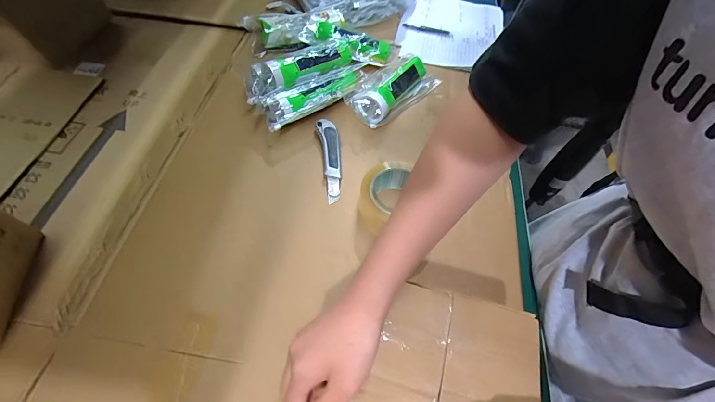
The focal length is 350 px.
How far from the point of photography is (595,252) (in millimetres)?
376

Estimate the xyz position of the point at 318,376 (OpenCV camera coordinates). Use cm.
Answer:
(-3.1, 13.9, 27.3)

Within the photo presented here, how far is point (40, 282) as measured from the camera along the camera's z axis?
46.2 centimetres

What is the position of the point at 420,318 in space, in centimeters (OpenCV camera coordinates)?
(6.0, 11.1, 32.8)

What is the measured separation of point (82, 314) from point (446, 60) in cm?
75.9

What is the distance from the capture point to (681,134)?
0.20 metres

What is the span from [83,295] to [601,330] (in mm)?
615

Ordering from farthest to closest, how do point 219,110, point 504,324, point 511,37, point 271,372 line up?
point 219,110 > point 271,372 > point 504,324 > point 511,37

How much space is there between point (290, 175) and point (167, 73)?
0.34 meters

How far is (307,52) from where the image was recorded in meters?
0.63

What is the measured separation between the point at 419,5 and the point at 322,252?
0.67m

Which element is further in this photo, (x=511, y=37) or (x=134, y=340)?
(x=134, y=340)

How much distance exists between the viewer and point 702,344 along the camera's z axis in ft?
0.91

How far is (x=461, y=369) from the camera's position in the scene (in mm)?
308

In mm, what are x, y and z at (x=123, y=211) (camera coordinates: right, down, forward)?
(-342, 16, 505)

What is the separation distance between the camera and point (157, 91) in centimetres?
65.9

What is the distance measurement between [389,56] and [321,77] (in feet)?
0.60

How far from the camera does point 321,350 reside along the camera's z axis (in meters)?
0.28

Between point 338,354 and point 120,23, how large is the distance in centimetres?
91.8

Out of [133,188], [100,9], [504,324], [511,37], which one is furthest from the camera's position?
[100,9]

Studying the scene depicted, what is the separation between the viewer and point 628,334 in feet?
1.08

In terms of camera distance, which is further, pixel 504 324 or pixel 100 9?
pixel 100 9

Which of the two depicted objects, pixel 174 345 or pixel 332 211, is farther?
pixel 332 211
